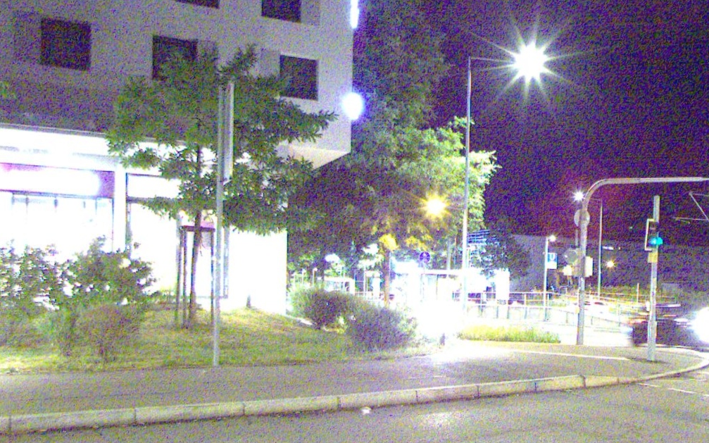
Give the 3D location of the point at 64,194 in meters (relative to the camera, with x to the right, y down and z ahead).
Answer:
(-7.99, -0.66, 20.42)

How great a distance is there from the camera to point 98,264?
11793 millimetres

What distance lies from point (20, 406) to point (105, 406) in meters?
0.76

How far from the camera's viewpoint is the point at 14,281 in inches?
454

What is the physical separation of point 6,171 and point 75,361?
40.0 ft

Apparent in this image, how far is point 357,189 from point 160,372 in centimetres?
2903

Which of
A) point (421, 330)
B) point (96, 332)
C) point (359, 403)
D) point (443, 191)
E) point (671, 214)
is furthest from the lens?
point (671, 214)

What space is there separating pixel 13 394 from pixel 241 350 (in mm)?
3833

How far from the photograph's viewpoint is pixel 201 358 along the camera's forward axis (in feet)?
32.3

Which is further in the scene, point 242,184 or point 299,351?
point 242,184

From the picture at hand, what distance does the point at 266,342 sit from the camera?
38.7ft

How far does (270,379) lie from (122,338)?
4431 millimetres

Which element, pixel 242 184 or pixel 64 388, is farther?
pixel 242 184

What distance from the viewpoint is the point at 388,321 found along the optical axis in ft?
40.4

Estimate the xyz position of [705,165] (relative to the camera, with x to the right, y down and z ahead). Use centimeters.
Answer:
(1279, -201, 2435)

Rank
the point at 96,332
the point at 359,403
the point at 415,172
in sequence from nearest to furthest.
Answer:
1. the point at 359,403
2. the point at 96,332
3. the point at 415,172

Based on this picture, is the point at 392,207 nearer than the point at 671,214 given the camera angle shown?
Yes

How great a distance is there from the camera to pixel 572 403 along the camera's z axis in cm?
811

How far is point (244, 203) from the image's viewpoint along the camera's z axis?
14531 millimetres

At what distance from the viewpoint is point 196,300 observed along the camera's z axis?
669 inches

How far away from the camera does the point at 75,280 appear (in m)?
11.8

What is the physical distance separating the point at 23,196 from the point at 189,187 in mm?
8497

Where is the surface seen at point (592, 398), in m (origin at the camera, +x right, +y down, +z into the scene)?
(3.10, 2.20, 8.62)
